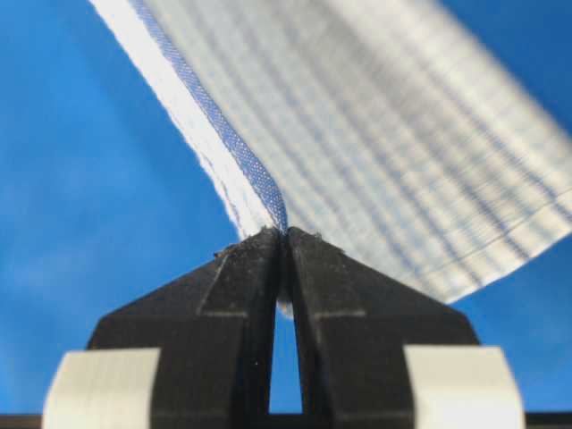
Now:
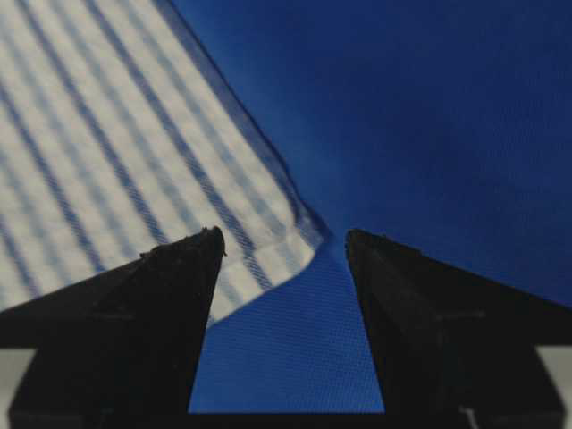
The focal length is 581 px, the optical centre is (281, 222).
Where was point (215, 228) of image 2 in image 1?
on the gripper
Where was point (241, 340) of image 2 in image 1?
hidden
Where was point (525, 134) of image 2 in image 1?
out of view
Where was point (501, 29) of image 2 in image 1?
out of view
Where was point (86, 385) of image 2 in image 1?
on the gripper
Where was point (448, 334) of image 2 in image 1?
on the gripper
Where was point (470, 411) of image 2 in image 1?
on the gripper
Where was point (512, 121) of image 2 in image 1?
out of view
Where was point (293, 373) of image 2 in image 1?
hidden
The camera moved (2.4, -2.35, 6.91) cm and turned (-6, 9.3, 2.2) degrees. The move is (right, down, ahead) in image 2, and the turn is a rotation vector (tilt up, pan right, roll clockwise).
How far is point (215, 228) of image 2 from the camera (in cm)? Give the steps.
Match in image 1: it moves with the camera, so can't triangulate
Depth ~ 15.2 cm
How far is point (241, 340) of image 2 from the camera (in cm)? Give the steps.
Match in image 1: hidden, so can't triangulate
Depth ~ 23.1 cm
